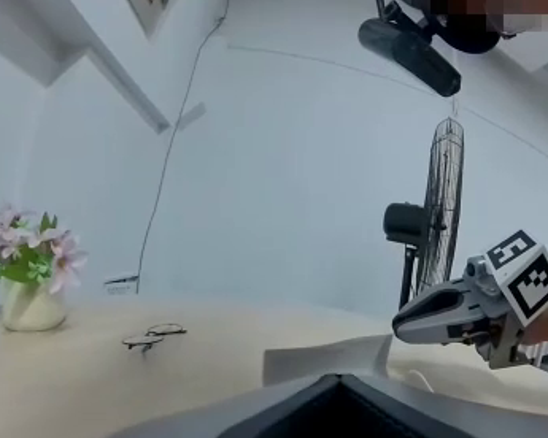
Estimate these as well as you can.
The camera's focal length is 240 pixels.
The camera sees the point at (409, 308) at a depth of 0.8 ft.
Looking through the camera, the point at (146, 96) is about 3.4 ft away.
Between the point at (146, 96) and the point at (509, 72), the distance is 9.4 ft.
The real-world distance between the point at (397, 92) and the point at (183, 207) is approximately 5.2 ft.
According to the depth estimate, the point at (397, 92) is 4.8 ft from the camera.
